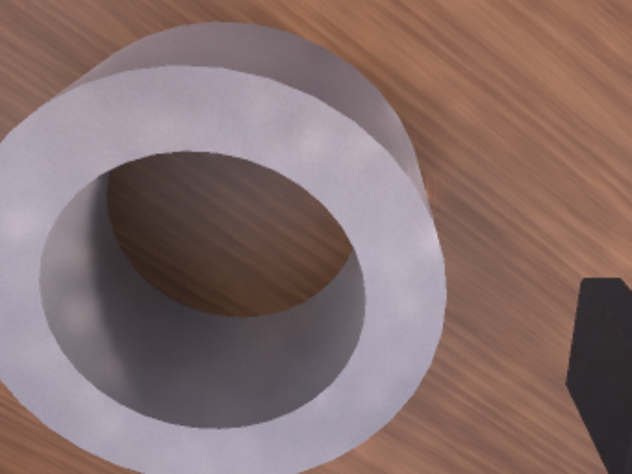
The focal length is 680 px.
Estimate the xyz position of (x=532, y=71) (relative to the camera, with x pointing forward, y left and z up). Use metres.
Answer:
(0.180, -0.060, 0.045)

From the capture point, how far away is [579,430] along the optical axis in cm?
24.0

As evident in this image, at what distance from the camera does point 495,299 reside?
0.216m

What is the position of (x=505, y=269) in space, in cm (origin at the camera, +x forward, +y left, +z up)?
(21.0, -5.9, -1.0)

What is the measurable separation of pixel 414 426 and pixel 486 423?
25 mm

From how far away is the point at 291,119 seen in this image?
13.9 centimetres

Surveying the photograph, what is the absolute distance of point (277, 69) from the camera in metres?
0.143

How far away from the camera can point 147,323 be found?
8.05 inches

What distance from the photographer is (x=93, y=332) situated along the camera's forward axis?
0.604ft

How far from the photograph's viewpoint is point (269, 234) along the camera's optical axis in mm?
207

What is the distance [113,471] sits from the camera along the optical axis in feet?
0.839

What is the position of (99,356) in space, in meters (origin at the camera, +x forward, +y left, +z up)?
(0.182, 0.056, -0.030)

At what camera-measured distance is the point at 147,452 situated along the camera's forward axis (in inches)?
7.27
